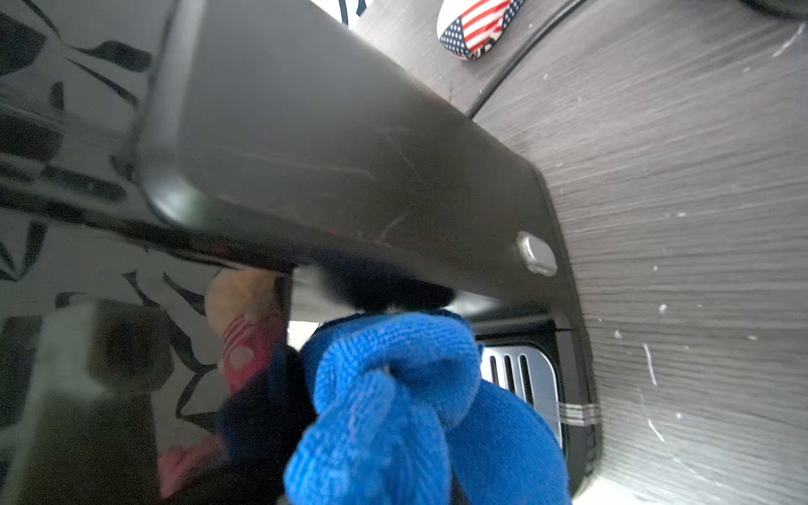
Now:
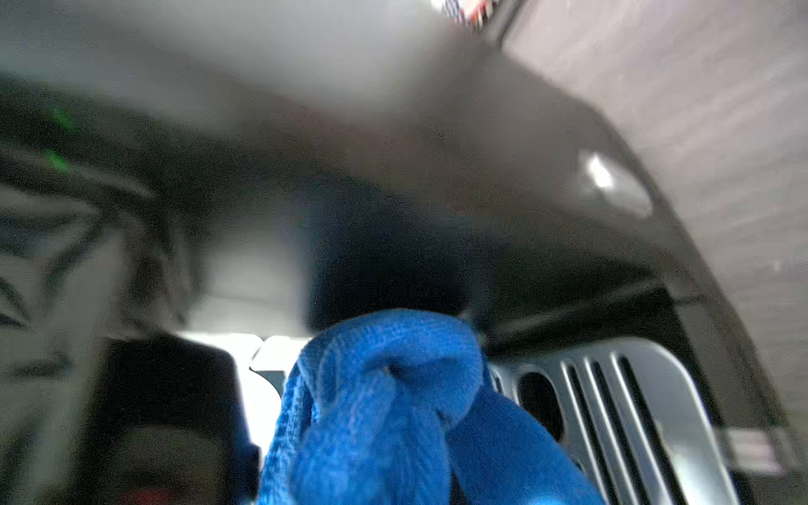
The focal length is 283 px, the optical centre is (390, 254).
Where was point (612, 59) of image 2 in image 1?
[561, 144]
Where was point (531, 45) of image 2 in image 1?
[513, 97]
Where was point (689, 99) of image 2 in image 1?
[593, 198]
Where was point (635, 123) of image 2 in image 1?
[562, 200]
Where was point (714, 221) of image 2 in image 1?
[583, 283]
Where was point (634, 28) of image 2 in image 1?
[579, 128]
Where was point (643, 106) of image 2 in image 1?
[569, 190]
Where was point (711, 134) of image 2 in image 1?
[597, 228]
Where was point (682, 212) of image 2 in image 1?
[570, 272]
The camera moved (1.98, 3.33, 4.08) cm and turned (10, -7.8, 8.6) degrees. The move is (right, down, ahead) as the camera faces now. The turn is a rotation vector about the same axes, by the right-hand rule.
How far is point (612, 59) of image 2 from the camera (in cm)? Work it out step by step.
Match in image 1: (561, 144)
Lens distortion: small, but non-square pixels can throw off triangulation
Depth ≈ 13.2 cm
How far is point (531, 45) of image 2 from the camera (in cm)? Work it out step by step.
Match in image 1: (513, 97)
Lens distortion: small, but non-square pixels can throw off triangulation
Depth ≈ 17.4 cm
